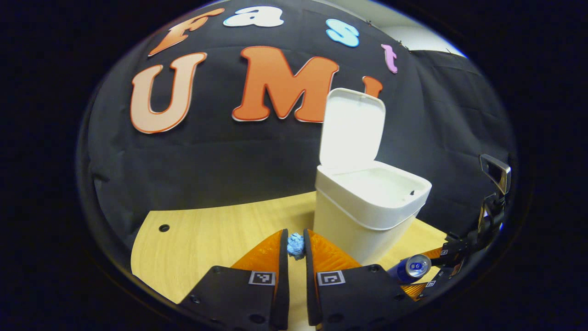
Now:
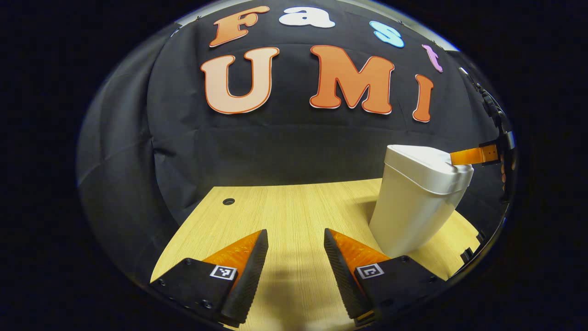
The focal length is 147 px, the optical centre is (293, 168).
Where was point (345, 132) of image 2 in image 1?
[275, 146]
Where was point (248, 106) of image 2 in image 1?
[167, 123]
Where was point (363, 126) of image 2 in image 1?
[298, 138]
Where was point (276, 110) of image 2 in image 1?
[197, 126]
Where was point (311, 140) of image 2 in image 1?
[236, 158]
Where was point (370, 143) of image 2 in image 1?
[306, 156]
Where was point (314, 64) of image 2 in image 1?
[242, 69]
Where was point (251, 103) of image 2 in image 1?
[170, 120]
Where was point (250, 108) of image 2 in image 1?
[169, 126]
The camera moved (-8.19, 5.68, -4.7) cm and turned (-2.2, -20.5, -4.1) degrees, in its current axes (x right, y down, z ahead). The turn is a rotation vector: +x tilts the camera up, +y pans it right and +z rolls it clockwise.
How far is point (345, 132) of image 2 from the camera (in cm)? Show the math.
Same point in image 1: (275, 146)
Lens distortion: too large to triangulate
Estimated depth ~ 54.1 cm
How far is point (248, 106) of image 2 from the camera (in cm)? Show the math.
Same point in image 1: (167, 123)
Lens distortion: too large to triangulate
Estimated depth ~ 46.9 cm
